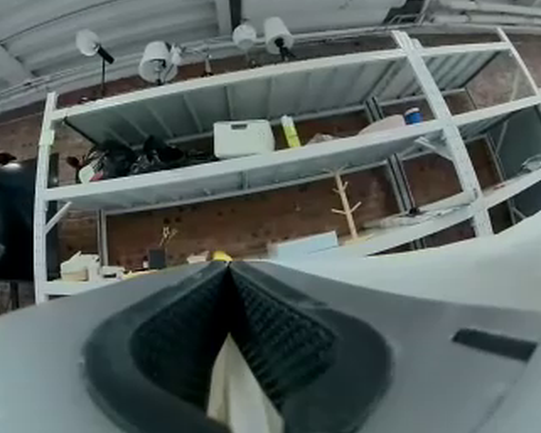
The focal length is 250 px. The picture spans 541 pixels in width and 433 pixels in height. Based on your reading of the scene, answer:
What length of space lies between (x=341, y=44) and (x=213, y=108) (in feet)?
4.510

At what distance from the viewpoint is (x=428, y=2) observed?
1455mm

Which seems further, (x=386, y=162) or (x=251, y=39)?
(x=386, y=162)

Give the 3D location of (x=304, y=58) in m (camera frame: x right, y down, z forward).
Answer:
(0.310, -1.226, 1.761)

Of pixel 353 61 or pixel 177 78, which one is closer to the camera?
pixel 353 61

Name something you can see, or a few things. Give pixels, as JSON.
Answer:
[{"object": "cloth", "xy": [251, 425]}]

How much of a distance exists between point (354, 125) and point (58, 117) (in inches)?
72.76

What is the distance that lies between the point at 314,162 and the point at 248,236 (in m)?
0.676

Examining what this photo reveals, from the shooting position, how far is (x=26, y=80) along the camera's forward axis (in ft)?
4.615

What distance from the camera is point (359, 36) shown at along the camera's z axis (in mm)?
1716

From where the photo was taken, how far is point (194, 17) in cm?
153.1

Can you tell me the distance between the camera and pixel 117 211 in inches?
58.91

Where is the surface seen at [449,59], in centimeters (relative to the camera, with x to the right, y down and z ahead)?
(116.1, -87.0, 125.3)

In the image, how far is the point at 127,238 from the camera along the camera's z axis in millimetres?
1517

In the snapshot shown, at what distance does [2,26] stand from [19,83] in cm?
59.1

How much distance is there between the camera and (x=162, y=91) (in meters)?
0.977

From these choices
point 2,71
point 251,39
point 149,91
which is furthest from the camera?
point 2,71

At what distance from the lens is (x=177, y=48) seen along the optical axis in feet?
3.251
